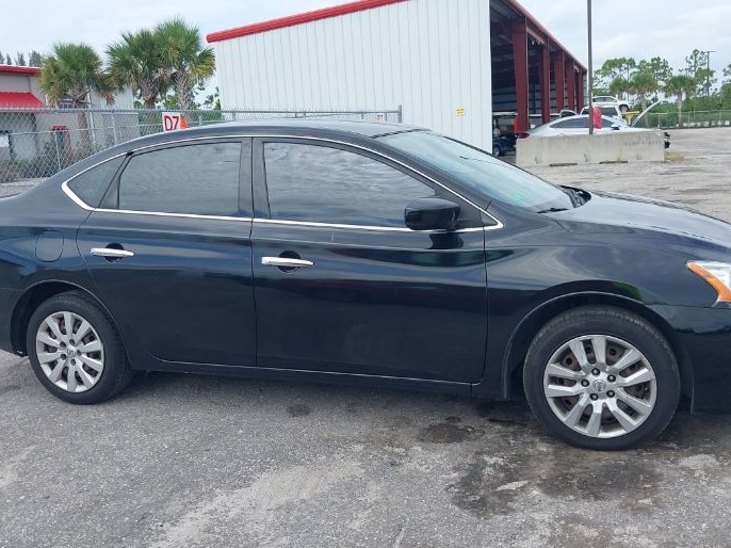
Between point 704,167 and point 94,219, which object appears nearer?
point 94,219

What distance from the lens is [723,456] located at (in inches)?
133

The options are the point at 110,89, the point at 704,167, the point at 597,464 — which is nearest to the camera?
the point at 597,464

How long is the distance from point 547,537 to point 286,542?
995 millimetres

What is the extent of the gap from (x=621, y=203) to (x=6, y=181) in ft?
56.8

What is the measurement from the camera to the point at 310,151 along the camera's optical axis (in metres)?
3.99

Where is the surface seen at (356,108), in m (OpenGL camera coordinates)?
(-0.29, 5.33, -23.86)

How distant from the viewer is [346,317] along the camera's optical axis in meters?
3.77

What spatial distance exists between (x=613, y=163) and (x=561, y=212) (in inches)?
761

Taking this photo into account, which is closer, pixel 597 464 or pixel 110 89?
pixel 597 464

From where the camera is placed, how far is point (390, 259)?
12.1 feet

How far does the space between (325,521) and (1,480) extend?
5.44 ft

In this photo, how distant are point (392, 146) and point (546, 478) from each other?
5.91 ft

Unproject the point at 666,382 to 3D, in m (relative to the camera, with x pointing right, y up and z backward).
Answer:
(1.34, -0.48, -3.32)

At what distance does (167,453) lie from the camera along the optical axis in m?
3.77

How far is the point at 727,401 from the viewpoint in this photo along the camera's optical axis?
3.33 metres

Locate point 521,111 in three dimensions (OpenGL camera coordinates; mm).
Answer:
(5782, 6020, -27398)

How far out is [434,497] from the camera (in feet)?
10.4

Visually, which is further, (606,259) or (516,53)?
(516,53)

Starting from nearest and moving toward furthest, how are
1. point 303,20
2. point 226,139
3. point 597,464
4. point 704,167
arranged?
1. point 597,464
2. point 226,139
3. point 704,167
4. point 303,20

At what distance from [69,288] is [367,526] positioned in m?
2.43

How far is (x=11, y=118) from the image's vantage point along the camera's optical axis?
29442mm

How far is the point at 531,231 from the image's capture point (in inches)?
140
